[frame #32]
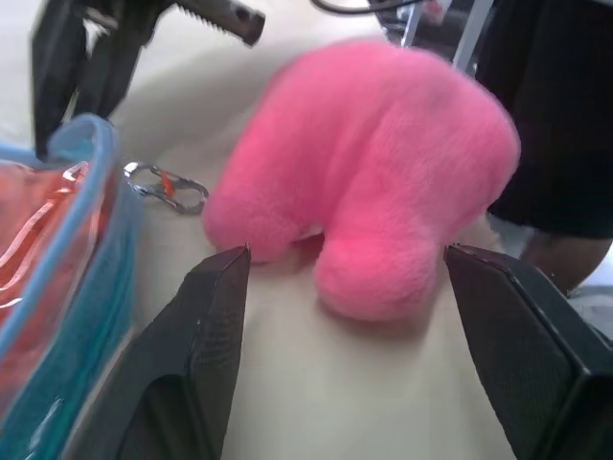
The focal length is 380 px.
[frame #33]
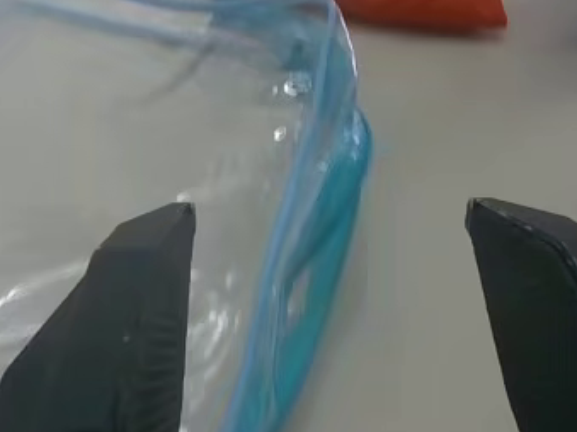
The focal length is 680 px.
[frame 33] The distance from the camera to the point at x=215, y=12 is 347 mm.
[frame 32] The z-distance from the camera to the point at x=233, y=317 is 80 mm.
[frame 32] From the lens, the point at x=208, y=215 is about 127 mm away.
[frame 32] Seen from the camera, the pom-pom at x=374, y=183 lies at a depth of 109 mm.
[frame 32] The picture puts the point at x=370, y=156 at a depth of 109 mm.
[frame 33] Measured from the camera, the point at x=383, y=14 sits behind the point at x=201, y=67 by 51 mm.
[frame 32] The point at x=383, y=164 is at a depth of 108 mm.
